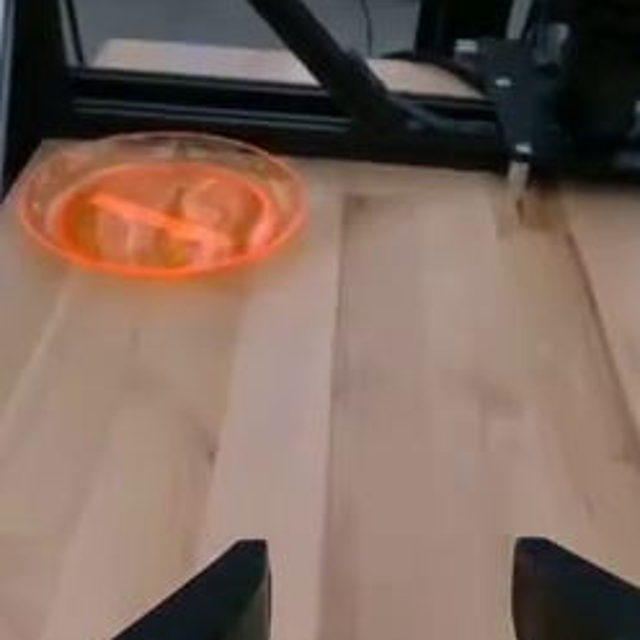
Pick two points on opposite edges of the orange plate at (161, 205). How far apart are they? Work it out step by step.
Real span ≈ 15.3 cm
Edges: (19, 205), (303, 205)
Apparent span = 303 − 19 = 284 px
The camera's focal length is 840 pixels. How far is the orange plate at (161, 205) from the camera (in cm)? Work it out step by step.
Distance = focal length × real span ÷ apparent span = 840 × 15.3 ÷ 284 = 45.3 cm
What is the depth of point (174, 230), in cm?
45.3
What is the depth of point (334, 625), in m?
0.29
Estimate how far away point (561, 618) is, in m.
0.09
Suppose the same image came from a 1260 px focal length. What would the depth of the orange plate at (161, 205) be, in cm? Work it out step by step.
Distance = focal length × real span ÷ apparent span = 1260 × 15.3 ÷ 284 = 67.9 cm
